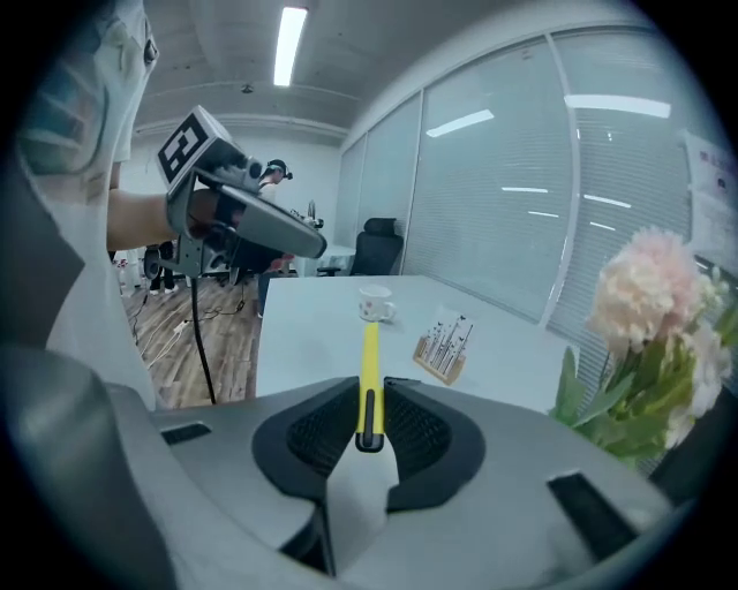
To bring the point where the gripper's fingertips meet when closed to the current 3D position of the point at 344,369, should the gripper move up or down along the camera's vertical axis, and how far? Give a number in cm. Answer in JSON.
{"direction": "down", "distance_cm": 10.5}

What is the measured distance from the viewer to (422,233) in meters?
1.278

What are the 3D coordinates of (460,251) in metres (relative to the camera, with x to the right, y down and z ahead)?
(0.570, -0.247, 0.995)

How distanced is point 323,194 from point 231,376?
3343 mm

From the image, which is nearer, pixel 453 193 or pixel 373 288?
pixel 373 288

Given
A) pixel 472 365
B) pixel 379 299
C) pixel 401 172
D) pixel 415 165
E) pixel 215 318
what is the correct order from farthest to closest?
1. pixel 215 318
2. pixel 401 172
3. pixel 415 165
4. pixel 379 299
5. pixel 472 365

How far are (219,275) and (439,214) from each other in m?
3.940

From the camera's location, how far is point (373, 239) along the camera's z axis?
1.664 metres

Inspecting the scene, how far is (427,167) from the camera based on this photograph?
114.6 centimetres

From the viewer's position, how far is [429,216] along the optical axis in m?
1.196

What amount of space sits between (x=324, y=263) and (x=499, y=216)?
1.491 meters

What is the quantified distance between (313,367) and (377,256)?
1.389 m

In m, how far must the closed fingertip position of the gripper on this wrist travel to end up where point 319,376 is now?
0.244

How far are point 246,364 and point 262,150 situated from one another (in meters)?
3.730

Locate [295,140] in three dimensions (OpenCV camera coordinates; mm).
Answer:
(-1442, -2991, 2630)

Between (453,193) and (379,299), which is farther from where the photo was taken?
(453,193)

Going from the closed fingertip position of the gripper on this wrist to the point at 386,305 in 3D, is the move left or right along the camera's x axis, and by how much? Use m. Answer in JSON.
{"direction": "right", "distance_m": 0.060}

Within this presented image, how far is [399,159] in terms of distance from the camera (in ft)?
4.687

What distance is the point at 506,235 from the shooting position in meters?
0.726

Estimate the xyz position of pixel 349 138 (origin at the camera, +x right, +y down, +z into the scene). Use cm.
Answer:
(-33.4, -268.8, 246.9)

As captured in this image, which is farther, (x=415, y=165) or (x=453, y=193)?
(x=415, y=165)

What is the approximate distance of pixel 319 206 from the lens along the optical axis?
3.203 meters

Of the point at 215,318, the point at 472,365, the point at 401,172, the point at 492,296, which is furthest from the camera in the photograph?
the point at 215,318

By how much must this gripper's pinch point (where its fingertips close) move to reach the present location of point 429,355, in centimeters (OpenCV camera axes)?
(14.1, 8.9, 25.5)

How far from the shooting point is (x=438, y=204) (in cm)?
110.6

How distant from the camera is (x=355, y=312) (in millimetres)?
578

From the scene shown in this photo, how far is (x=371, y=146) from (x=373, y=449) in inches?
105.01
